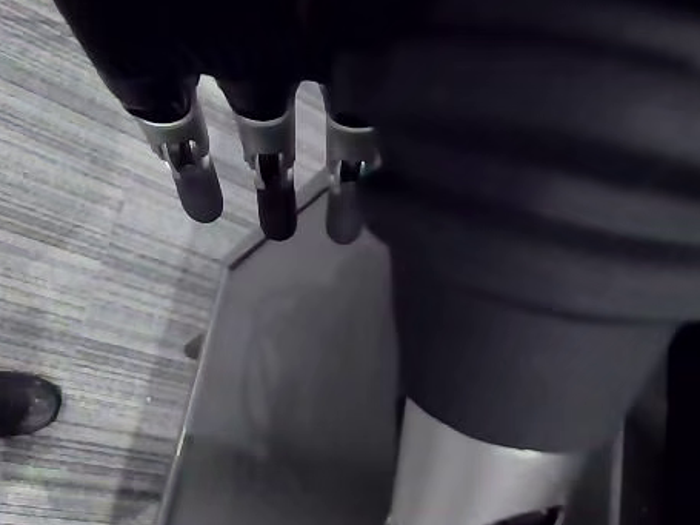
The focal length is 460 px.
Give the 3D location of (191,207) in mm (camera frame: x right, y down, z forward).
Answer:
(-62, -21, 188)

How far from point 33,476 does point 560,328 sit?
640 mm

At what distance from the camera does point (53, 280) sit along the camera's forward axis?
1.871 ft

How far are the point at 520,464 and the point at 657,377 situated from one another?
3.6 centimetres

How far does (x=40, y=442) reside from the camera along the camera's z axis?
52.9 centimetres

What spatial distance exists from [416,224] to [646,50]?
0.104 ft

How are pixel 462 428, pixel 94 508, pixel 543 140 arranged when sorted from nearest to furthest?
pixel 543 140, pixel 462 428, pixel 94 508

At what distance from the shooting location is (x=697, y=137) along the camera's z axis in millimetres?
49

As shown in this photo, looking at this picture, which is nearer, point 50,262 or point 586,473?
point 586,473

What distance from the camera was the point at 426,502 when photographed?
86mm

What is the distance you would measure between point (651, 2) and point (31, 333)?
25.72 inches

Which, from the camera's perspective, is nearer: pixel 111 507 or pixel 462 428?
pixel 462 428

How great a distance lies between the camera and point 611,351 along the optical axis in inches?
2.56

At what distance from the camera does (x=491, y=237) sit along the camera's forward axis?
6.0 cm

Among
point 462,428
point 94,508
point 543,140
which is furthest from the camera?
point 94,508

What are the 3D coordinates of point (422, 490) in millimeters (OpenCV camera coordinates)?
(14, 44, 86)

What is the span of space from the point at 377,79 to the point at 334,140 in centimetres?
7.7

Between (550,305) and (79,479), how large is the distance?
2.082 ft

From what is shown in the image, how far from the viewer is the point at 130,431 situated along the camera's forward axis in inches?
22.28

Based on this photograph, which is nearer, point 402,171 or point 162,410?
point 402,171

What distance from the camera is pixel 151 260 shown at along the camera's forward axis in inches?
24.40

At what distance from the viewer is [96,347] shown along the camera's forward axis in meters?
0.573

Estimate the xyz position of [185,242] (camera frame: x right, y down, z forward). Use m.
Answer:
(-0.222, -0.026, 0.642)
